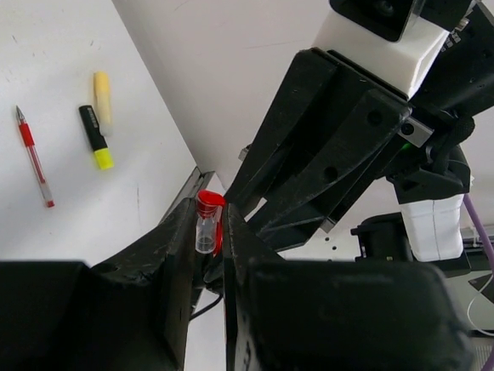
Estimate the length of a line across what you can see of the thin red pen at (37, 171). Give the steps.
Actual span ~ 13.7 cm
Endpoints: (16, 106), (50, 207)
Span in pixels = sqrt((50 - 16)**2 + (207 - 106)**2) = 107 px
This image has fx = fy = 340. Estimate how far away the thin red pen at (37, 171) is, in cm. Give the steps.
Distance = focal length * actual span / span in pixels = 340 * 13.7 / 107 = 43.5 cm
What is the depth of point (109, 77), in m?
0.60
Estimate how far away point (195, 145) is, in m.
0.84
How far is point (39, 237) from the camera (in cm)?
41.9
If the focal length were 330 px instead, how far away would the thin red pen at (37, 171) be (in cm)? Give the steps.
Distance = focal length * actual span / span in pixels = 330 * 13.7 / 107 = 42.3 cm
